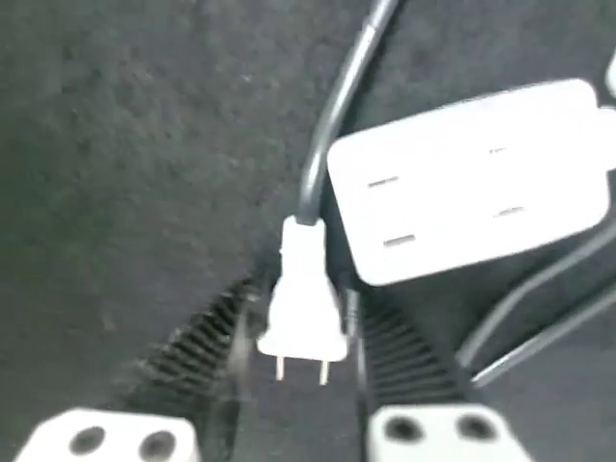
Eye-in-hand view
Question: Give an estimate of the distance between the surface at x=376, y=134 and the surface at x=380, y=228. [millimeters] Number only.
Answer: 19

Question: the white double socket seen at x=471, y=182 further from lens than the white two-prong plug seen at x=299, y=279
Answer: No.

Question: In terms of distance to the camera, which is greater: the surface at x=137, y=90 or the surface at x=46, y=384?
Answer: surface at x=46, y=384

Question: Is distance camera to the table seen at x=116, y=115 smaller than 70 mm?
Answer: No.

